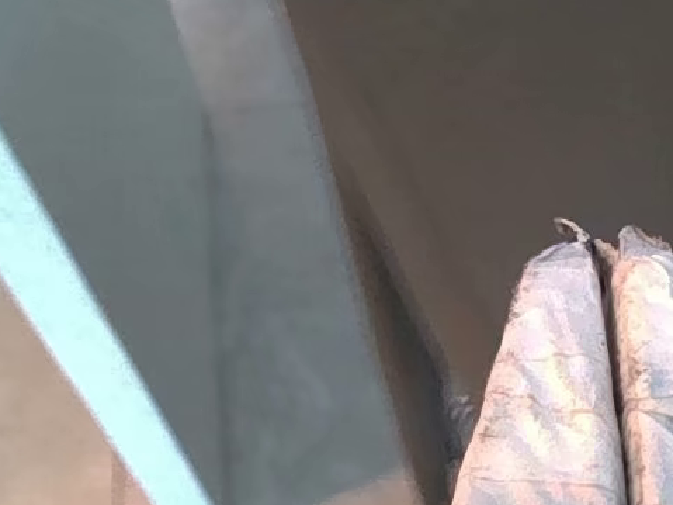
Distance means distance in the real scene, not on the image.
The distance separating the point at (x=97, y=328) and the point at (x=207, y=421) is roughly 26 centimeters.
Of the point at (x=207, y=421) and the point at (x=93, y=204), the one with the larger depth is the point at (x=207, y=421).
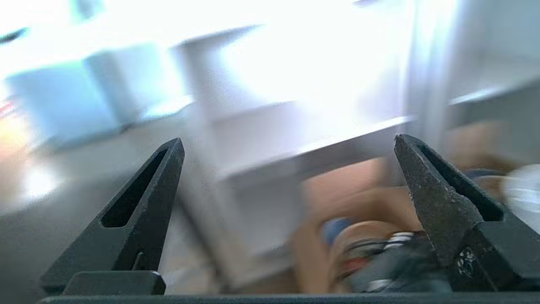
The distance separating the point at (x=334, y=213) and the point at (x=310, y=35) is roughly 55 centimeters.
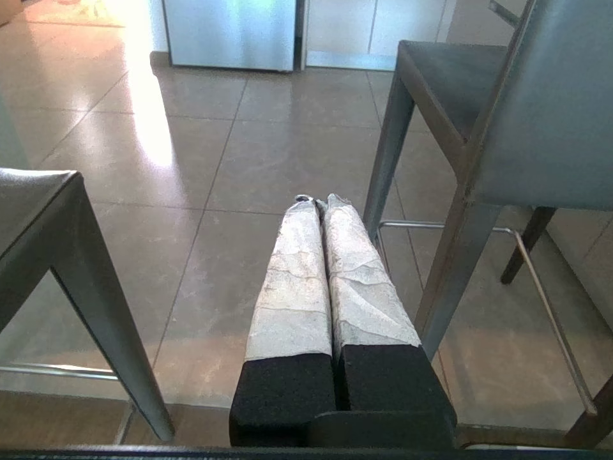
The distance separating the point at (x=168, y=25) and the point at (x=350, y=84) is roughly 89 centimeters.
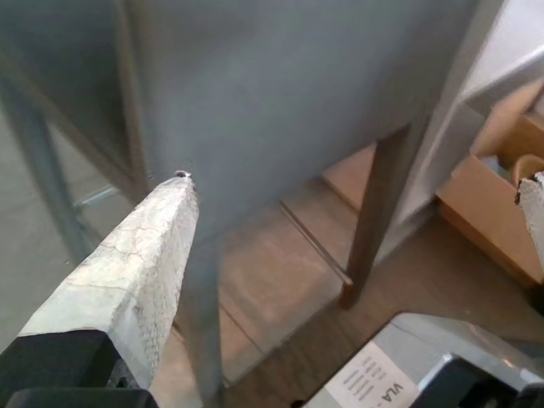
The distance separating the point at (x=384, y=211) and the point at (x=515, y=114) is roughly 48 centimeters.
